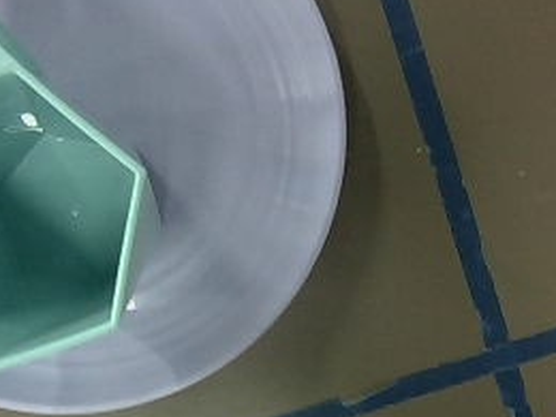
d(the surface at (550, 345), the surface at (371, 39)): 15.1 centimetres
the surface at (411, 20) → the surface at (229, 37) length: 7.6 centimetres
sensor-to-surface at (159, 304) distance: 41.4 centimetres
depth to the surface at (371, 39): 42.2 centimetres
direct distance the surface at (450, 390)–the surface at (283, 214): 10.5 centimetres
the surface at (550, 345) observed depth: 41.9 centimetres
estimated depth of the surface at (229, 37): 41.7 centimetres
